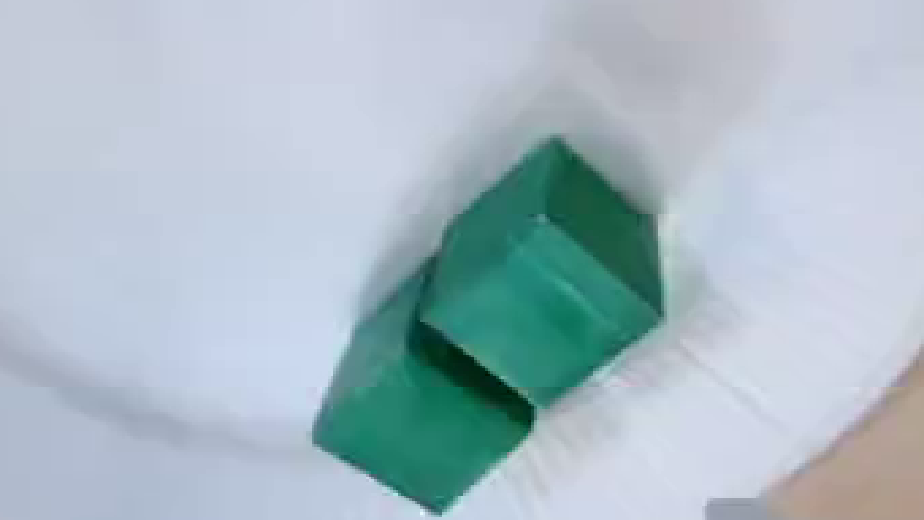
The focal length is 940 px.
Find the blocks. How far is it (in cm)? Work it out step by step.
Pixel: (415, 413)
Endpoints: (360, 468), (626, 202)
Apparent size = sqrt((626 - 360)**2 + (468 - 202)**2) = 376 px
Physical size ~ 5.7 cm
Depth = focal length * physical size / apparent size = 940 * 5.7 / 376 = 14.2 cm
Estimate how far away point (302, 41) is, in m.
0.137
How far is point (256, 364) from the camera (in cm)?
16.6
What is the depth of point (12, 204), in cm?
15.4
